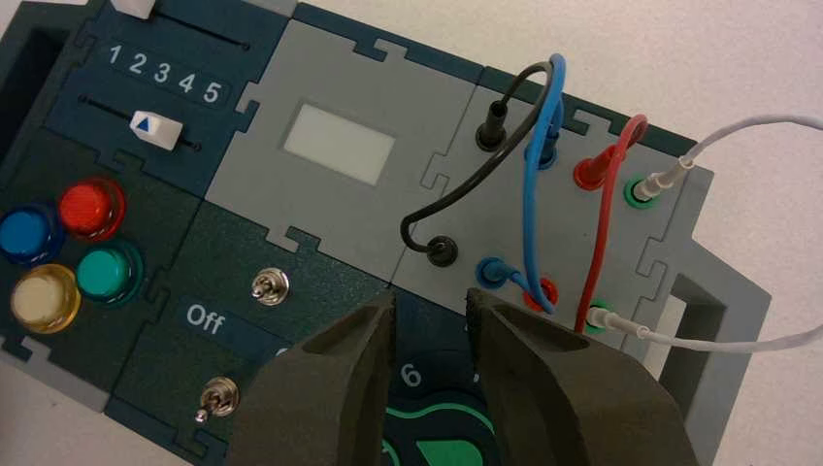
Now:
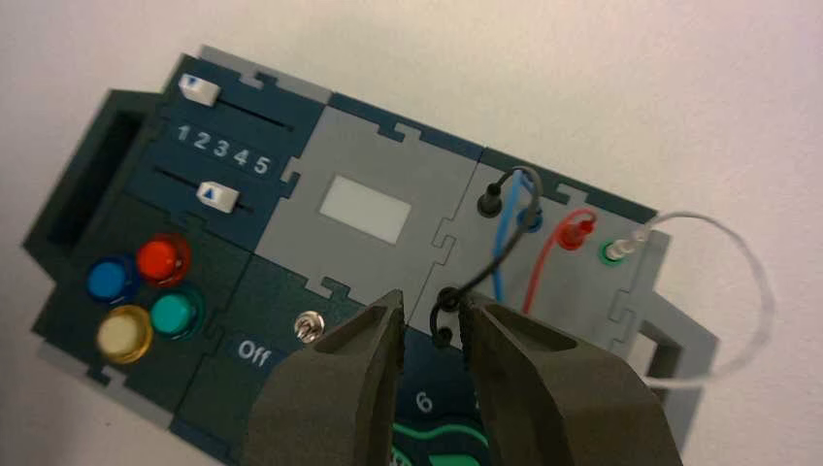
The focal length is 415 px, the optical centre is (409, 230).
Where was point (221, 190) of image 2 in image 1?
[160, 121]
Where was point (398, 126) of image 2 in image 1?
[378, 43]
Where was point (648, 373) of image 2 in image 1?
[678, 335]
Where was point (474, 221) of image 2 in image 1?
[471, 156]
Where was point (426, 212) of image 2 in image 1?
[413, 146]
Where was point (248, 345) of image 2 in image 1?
[198, 309]
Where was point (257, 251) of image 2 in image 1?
[208, 197]
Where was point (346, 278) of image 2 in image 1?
[317, 229]
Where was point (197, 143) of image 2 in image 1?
[133, 66]
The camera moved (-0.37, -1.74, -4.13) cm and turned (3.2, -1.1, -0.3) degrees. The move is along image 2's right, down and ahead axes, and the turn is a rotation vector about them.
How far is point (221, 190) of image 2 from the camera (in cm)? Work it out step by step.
Match in image 1: (160, 121)
Lens distortion: small
Without the rotation = (160, 121) rotated by (-3.2, 1.1, 0.3) degrees = (174, 145)
Shift in x = 174 - 221 = -47 px
Pixels from centre = 174 - 409 = -235 px
Depth = (focal length * move right - pixels from centre * move ahead) / shift = (415 * (-0.37) - (-235) * (-4.13)) / (-47) = (-153.55 - 970.55) / (-47) = -1124.1 / (-47) = 23.9 cm
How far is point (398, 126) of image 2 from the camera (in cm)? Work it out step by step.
Match in image 1: (378, 43)
Lens distortion: small
Without the rotation = (378, 43) rotated by (-3.2, 1.1, 0.3) degrees = (388, 70)
Shift in y = 70 - 126 = -56 px
Pixels from centre = 70 - 230 = -160 px
Depth = (focal length * move down - pixels from centre * move ahead) / shift = (415 * (-1.74) - (-160) * (-4.13)) / (-56) = (-722.1 - 660.8) / (-56) = -1382.9 / (-56) = 24.7 cm
